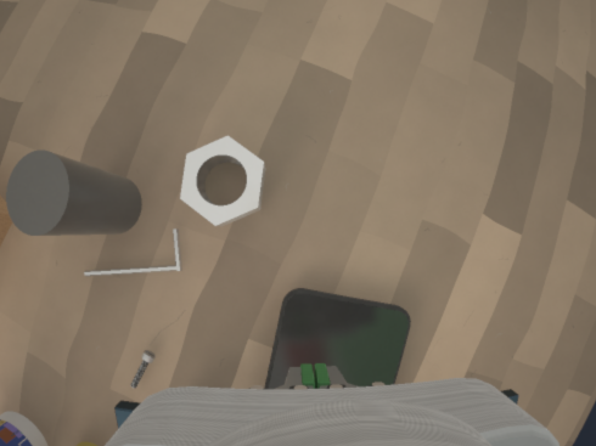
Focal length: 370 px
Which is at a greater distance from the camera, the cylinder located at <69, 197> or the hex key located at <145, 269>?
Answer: It's the hex key.
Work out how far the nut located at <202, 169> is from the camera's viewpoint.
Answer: Depth: 7.0 inches.
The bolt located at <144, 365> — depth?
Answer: That's 7.2 inches.
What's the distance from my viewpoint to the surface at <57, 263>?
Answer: 7.4 inches or so.
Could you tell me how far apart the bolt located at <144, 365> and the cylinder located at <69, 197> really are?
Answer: approx 4.4 inches
